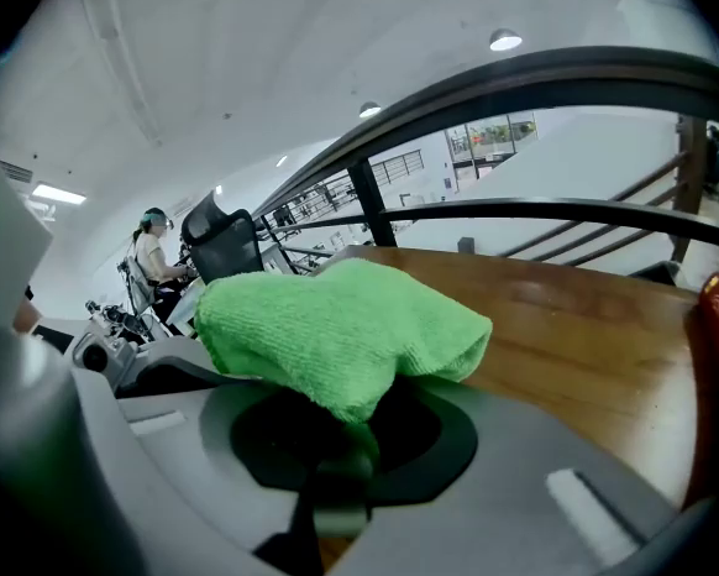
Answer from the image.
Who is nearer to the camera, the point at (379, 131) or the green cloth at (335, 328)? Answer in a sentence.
Between the point at (379, 131) and the green cloth at (335, 328), the one more in the foreground is the green cloth at (335, 328).

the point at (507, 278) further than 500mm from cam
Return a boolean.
False

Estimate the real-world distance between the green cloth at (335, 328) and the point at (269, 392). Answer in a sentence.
distance from the green cloth at (335, 328) to the point at (269, 392) is roughly 39mm

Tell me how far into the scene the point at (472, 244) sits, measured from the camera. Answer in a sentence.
In this image, the depth of the point at (472, 244) is roughly 1716mm.

